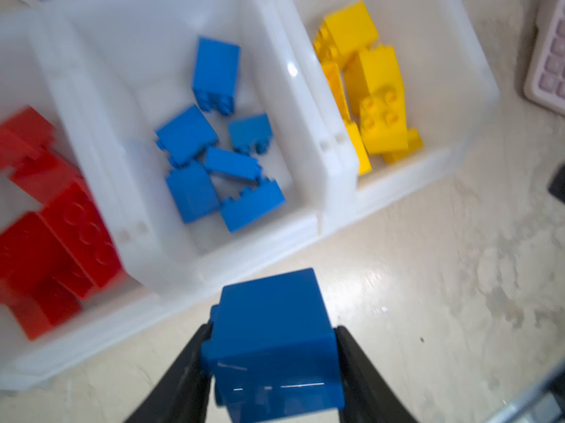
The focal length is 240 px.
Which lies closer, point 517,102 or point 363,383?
point 363,383

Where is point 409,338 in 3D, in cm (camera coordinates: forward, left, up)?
(22.9, -11.9, -11.2)

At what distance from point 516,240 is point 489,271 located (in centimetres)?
4.2

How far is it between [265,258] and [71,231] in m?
0.13

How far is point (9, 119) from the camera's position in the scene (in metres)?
0.16

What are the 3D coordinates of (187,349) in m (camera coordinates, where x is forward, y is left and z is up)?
(0.079, 0.032, -0.043)

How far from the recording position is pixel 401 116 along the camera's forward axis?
0.593 feet

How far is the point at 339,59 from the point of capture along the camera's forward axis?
198mm

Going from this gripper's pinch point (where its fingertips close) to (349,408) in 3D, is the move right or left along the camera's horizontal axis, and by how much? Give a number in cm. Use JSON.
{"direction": "right", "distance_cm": 2.5}

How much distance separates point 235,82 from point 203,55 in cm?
3.0

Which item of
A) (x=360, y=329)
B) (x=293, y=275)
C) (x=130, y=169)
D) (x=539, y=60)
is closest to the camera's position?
(x=293, y=275)

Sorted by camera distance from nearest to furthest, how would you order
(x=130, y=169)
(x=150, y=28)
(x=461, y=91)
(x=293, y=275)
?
(x=293, y=275), (x=130, y=169), (x=150, y=28), (x=461, y=91)

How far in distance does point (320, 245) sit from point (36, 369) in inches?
8.41

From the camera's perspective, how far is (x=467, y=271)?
239mm

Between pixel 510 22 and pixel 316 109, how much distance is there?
11.05 inches

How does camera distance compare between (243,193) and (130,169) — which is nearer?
(130,169)

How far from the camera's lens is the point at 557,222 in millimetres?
254

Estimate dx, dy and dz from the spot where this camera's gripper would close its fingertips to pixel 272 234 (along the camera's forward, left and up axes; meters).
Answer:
(0.073, 0.005, 0.034)

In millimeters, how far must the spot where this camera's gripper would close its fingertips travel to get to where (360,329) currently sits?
157

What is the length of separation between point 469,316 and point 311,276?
23.2cm

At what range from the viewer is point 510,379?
0.799 ft

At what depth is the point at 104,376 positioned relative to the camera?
7.53 inches

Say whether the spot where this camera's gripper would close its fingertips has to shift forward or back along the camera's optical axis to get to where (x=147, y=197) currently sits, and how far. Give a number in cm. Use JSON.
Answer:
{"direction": "forward", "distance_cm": 3.4}

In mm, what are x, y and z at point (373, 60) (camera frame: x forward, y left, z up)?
(193, -74, 116)

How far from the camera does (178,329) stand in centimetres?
20.1

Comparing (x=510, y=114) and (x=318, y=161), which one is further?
(x=510, y=114)

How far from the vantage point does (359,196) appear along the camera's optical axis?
0.17 metres
